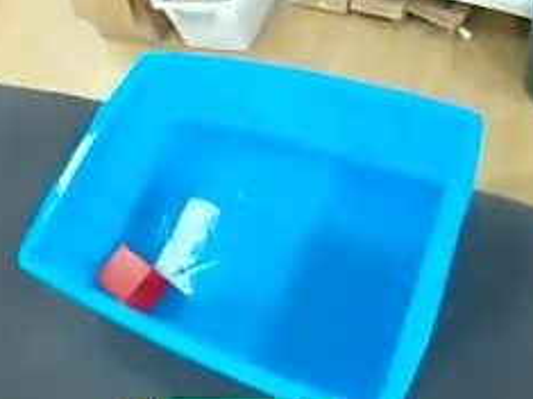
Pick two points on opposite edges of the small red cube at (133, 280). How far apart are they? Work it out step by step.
Actual size ~ 3.8 cm
Endpoints: (110, 261), (157, 300)
Size in the image = sqrt((157 - 110)**2 + (300 - 261)**2) = 61 px
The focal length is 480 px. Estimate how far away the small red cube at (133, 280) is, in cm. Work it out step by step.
Depth = focal length * actual size / size in the image = 480 * 3.8 / 61 = 29.9 cm
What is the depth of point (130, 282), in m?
0.284
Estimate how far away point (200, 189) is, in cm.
33.0
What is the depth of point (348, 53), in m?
1.323
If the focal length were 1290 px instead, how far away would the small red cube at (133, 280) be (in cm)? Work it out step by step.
Depth = focal length * actual size / size in the image = 1290 * 3.8 / 61 = 80.4 cm
